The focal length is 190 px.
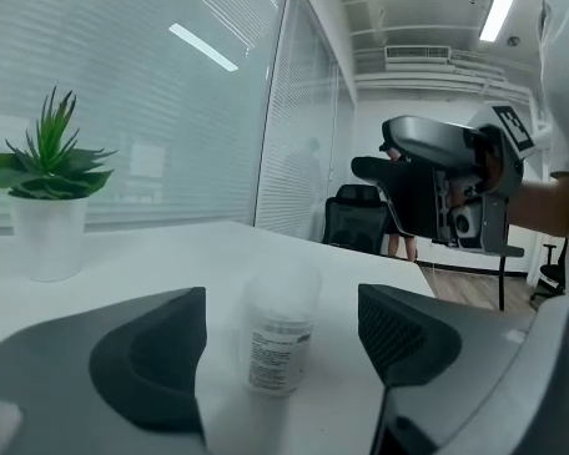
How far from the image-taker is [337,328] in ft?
0.61

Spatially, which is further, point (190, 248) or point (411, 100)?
point (411, 100)

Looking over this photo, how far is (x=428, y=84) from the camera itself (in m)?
1.68

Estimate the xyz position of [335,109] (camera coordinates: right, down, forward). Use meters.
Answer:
(0.476, -1.096, 1.505)

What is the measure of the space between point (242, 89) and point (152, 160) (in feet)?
1.39

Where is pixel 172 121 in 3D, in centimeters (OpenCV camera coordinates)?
(-29.8, -26.9, 40.4)

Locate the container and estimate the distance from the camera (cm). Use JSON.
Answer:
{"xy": [280, 329], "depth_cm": 9.7}

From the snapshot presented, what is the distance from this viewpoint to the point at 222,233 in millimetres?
497

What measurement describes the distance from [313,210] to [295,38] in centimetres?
116.8

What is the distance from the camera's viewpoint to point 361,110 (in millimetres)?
2420

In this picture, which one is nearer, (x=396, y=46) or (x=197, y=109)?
(x=197, y=109)

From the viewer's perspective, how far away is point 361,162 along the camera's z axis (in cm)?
19.2

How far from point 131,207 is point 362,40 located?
3.26 m

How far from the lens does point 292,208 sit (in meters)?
1.10

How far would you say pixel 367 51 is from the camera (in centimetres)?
183.3

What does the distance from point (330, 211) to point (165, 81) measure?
4.173 feet

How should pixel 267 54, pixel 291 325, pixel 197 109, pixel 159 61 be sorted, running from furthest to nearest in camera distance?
pixel 267 54
pixel 197 109
pixel 159 61
pixel 291 325

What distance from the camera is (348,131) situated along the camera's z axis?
2.13 m
